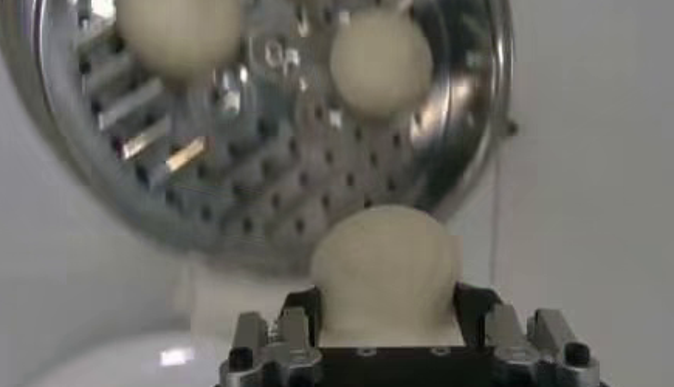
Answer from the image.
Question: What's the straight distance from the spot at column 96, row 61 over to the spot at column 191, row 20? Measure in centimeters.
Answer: roughly 6.6 cm

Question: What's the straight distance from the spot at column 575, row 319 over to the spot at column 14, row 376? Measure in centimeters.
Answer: roughly 56.7 cm

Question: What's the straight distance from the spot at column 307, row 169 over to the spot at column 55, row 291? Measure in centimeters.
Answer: roughly 24.4 cm

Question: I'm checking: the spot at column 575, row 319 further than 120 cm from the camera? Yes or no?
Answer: no

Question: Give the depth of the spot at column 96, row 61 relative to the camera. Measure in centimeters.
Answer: roughly 31.6 cm

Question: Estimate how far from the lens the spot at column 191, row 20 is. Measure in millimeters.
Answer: roughly 300 mm

